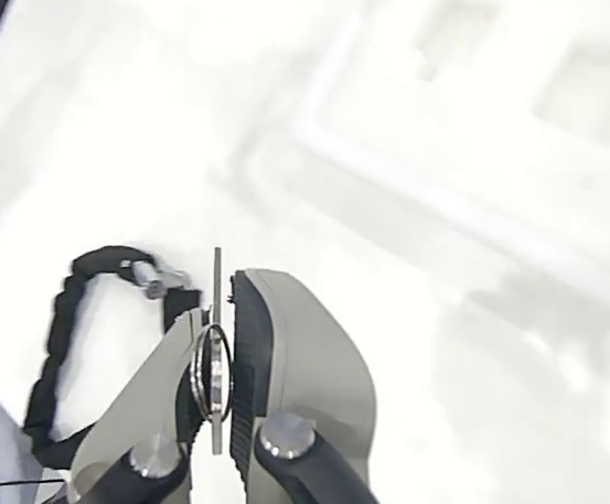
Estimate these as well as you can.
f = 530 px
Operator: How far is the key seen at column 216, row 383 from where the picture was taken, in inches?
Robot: 4 inches from the camera.
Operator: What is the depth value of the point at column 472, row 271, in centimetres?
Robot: Somewhere near 36 centimetres.
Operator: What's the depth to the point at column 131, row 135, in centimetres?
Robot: Roughly 50 centimetres from the viewpoint.
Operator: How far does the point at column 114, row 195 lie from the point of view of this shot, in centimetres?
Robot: Approximately 50 centimetres.
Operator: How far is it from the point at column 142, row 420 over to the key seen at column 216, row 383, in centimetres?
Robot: It's about 2 centimetres.
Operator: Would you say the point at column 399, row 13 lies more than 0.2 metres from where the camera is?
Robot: yes
